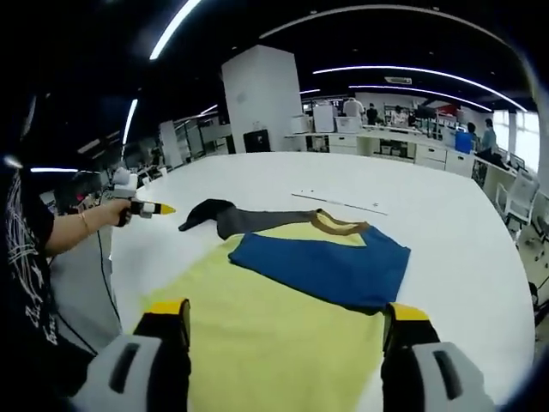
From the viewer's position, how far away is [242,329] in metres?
0.21

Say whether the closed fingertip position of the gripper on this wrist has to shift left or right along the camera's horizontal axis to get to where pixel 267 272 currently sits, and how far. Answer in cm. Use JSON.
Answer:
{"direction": "left", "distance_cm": 3.8}

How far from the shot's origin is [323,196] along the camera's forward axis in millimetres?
520

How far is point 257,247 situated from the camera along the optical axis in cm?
34.4

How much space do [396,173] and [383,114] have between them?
5.82 m

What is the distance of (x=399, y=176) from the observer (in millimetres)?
603

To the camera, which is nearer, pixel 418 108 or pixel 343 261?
pixel 343 261

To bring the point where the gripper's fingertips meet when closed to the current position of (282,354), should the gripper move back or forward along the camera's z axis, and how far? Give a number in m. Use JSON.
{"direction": "forward", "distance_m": 0.043}

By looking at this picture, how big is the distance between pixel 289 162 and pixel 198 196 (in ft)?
1.66

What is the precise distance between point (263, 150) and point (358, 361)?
2.81 metres

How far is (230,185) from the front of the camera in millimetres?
738

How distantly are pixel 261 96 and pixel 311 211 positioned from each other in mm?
2901

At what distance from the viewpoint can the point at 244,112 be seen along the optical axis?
2.69 m

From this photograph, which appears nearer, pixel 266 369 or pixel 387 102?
pixel 266 369

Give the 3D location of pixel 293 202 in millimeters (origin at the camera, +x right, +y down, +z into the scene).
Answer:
(29, -53, 514)

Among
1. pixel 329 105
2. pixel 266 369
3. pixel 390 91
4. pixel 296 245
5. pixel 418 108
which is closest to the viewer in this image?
pixel 266 369

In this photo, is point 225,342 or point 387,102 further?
point 387,102

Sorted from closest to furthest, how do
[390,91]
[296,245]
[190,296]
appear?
1. [190,296]
2. [296,245]
3. [390,91]

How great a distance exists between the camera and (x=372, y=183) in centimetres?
56.7

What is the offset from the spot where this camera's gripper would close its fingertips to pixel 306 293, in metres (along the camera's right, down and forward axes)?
(0.022, 0.050, 0.119)

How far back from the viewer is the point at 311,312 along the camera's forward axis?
0.715ft

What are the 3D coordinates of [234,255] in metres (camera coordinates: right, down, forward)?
(-0.093, 0.066, 0.332)

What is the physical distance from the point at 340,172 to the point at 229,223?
498 mm

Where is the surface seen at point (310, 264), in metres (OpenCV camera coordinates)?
(0.044, 0.073, 0.291)

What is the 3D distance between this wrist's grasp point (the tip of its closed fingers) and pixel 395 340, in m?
0.08

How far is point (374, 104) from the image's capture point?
452.6 centimetres

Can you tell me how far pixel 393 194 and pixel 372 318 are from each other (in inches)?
16.48
